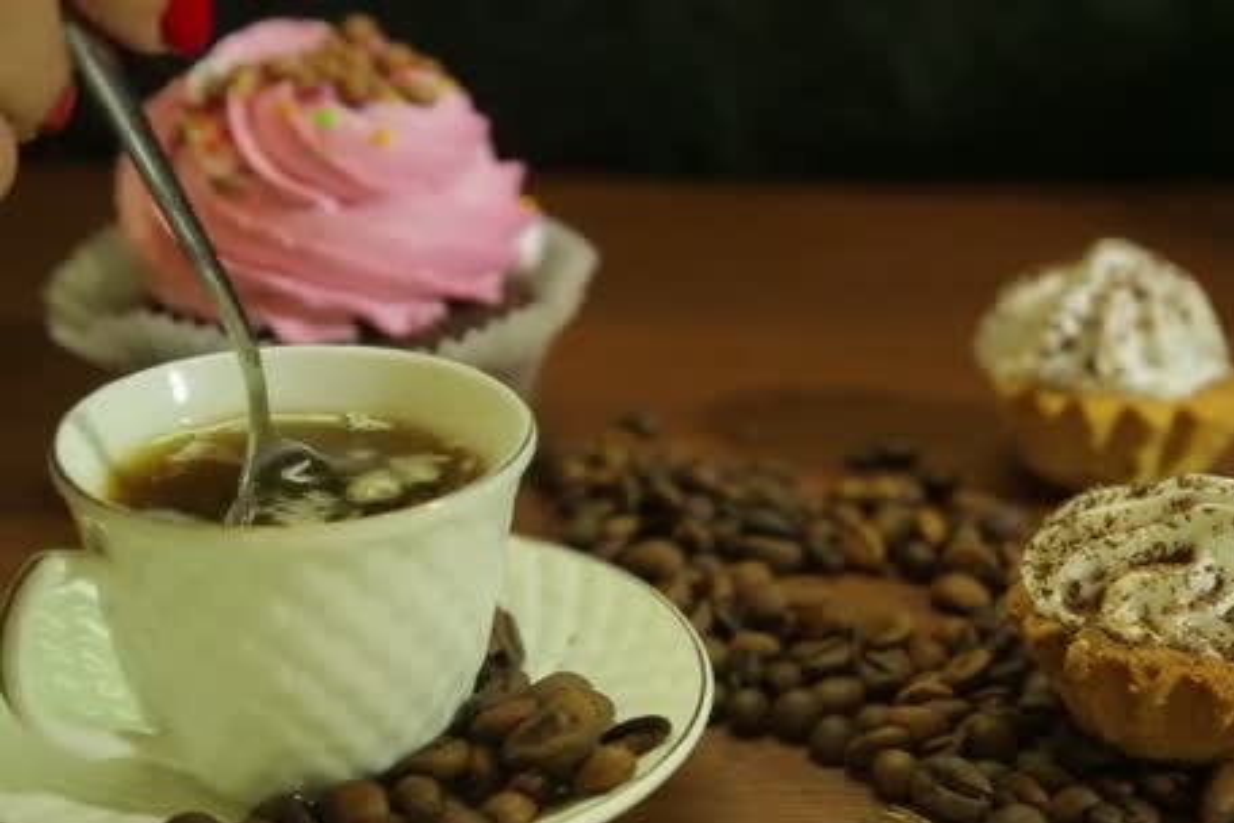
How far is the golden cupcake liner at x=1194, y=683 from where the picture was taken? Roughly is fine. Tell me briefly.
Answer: 477 mm.
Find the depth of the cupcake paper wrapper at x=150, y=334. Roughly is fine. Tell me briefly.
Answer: Maybe 588 mm.
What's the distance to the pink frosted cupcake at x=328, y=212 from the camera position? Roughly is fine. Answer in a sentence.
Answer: That's 588 mm.
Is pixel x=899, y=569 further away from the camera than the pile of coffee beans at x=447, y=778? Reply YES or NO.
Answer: YES
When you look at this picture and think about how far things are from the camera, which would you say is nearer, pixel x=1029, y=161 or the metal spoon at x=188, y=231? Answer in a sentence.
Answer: That's the metal spoon at x=188, y=231.
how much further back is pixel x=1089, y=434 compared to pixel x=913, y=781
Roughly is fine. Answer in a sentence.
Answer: Pixel x=1089, y=434 is farther by 97 mm.
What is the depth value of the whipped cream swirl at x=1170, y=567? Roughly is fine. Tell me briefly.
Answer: Roughly 491 mm from the viewpoint.
